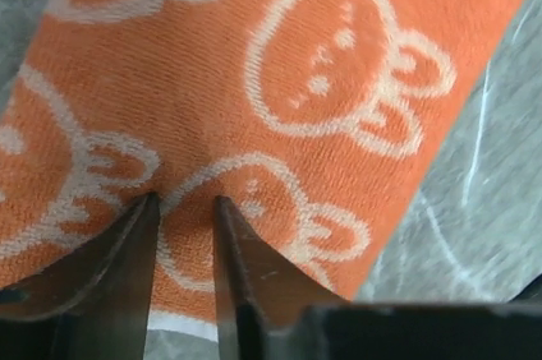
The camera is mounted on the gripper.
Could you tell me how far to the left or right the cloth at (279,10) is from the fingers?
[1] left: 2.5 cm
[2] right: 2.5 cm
2
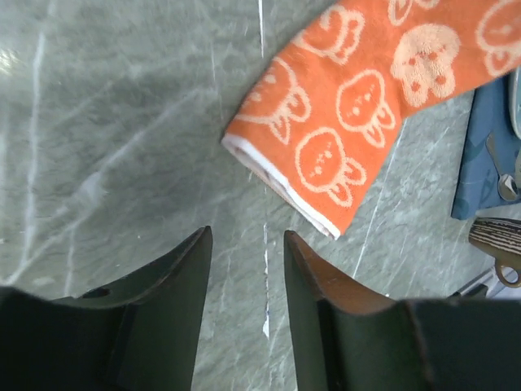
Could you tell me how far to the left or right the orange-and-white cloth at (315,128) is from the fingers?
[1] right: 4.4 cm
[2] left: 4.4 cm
1
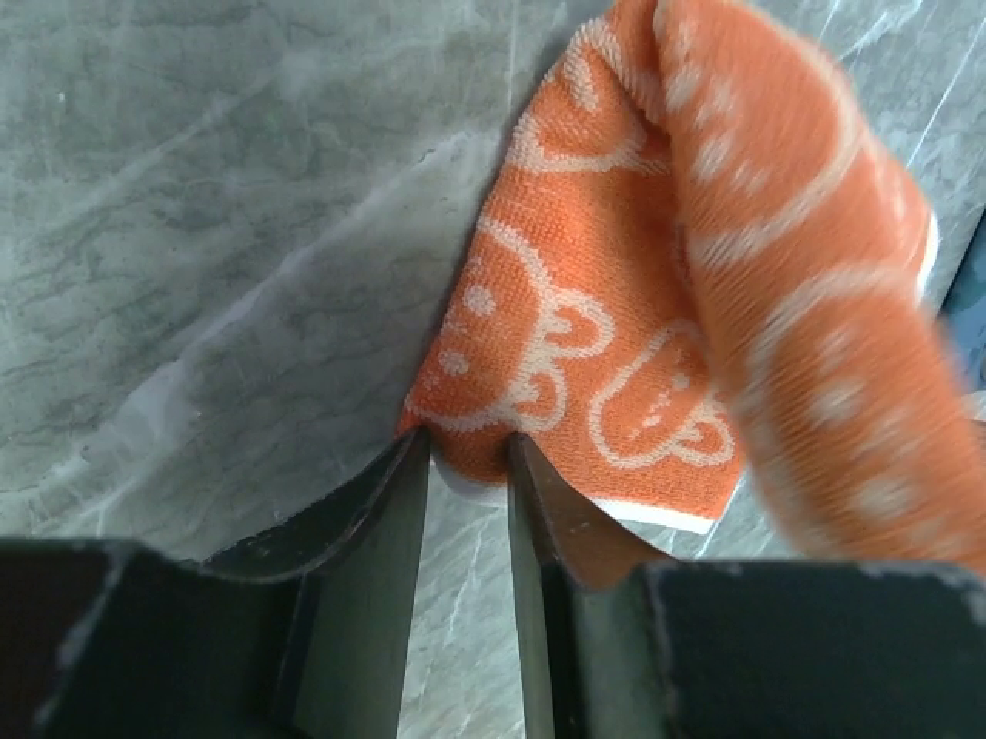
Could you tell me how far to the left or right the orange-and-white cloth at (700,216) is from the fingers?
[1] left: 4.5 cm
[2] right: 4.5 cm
2
